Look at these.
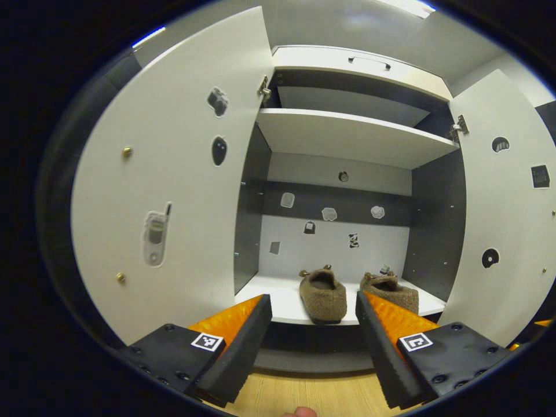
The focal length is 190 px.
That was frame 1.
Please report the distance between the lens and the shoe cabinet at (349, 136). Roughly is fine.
About 16 inches
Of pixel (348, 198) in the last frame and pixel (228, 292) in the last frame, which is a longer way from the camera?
Pixel (348, 198) in the last frame
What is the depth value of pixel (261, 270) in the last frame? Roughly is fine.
About 23 inches
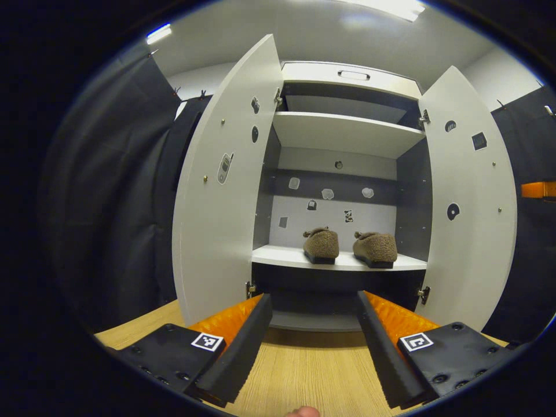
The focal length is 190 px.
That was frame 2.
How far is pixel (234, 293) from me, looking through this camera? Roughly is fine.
About 14 inches
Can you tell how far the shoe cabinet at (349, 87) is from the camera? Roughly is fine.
About 19 inches
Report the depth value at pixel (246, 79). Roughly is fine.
About 11 inches
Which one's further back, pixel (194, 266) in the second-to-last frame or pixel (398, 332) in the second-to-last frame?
Pixel (194, 266) in the second-to-last frame
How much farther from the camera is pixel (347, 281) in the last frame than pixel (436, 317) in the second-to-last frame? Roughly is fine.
15 inches
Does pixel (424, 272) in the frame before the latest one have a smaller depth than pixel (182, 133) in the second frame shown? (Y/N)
Y
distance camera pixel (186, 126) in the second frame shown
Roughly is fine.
About 42 inches
